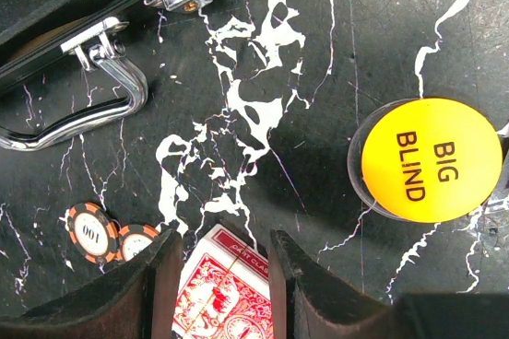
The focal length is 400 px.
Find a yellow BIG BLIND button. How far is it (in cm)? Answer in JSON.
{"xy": [431, 153], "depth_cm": 14.8}
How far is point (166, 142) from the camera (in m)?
0.204
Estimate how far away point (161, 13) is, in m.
0.181
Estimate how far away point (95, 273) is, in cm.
26.1
